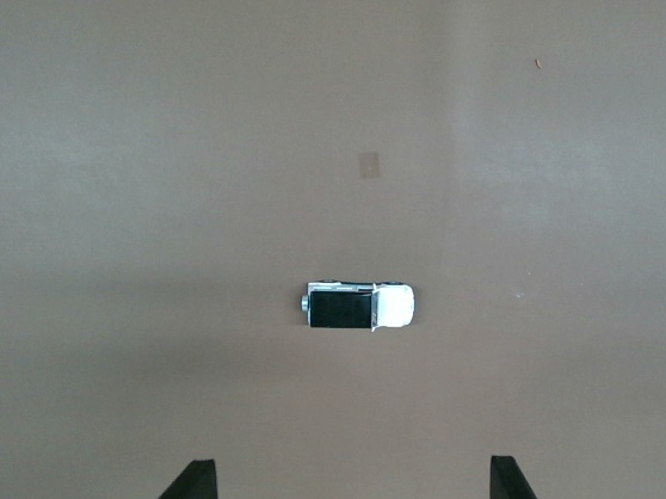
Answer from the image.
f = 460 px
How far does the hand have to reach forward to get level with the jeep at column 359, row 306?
36.8 cm from the fingertips.
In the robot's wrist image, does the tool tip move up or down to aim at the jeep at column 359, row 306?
Move the hand up.
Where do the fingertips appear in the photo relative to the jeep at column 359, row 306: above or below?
In the photo, the fingertips are below the jeep at column 359, row 306.
